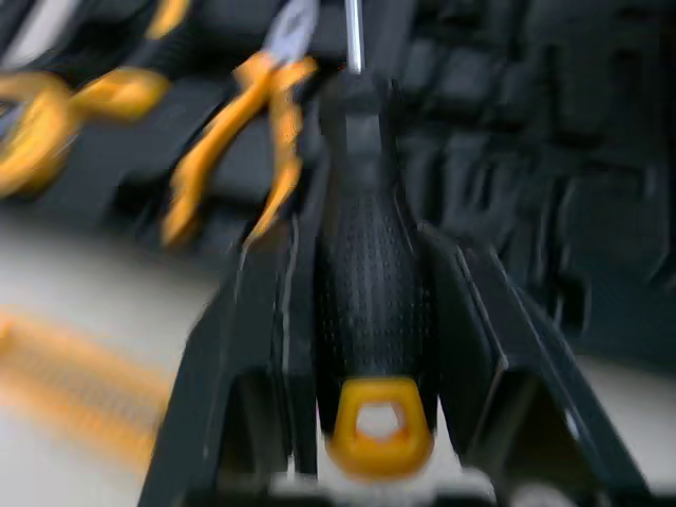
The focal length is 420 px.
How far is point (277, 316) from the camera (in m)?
0.060
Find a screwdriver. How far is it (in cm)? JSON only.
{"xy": [374, 284], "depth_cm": 7.0}
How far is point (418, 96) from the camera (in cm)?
19.3
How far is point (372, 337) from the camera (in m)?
0.067
